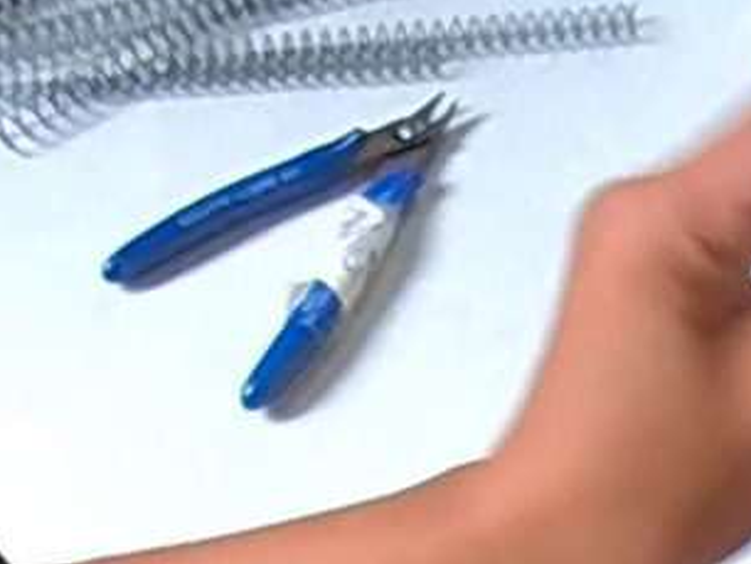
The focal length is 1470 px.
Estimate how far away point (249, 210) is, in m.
0.448
